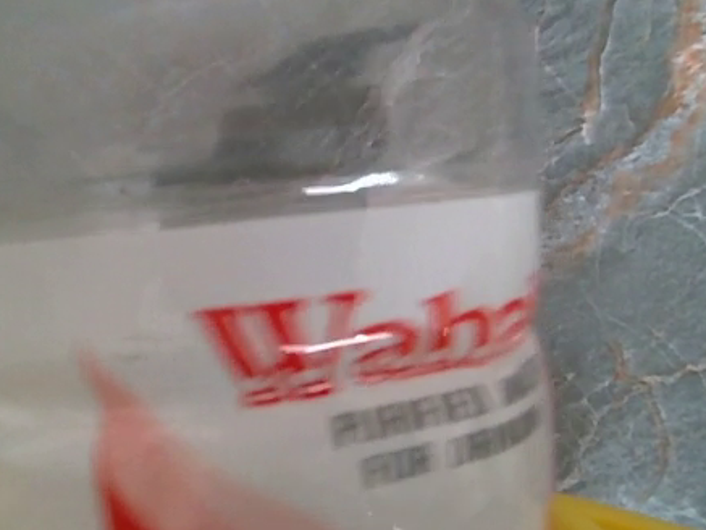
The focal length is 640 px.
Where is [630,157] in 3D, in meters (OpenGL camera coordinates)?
(0.043, 0.017, -0.105)

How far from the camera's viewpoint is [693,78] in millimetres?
104

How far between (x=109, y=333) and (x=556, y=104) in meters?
0.08

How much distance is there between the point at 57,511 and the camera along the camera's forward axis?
2.23 inches

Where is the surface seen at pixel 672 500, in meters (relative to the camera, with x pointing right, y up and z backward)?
(0.053, -0.040, -0.111)

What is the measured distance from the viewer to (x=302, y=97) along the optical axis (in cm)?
10.4

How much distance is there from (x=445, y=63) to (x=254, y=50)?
31mm

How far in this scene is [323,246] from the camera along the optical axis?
0.06 metres

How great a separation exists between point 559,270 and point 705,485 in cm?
4.4

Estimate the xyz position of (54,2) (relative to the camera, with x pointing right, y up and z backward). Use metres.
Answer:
(-0.050, 0.044, -0.103)

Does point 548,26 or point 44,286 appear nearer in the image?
point 44,286

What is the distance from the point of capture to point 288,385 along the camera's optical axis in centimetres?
6.0

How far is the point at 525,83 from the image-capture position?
104 mm

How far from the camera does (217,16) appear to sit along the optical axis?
0.10 meters

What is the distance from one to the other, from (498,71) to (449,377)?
0.190ft

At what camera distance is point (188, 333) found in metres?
0.06

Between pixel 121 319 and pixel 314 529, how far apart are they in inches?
1.06

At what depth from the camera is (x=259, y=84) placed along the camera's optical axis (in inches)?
4.10

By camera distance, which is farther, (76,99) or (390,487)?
(76,99)

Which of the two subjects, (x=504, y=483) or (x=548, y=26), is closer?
(x=504, y=483)

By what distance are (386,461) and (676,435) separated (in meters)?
0.07
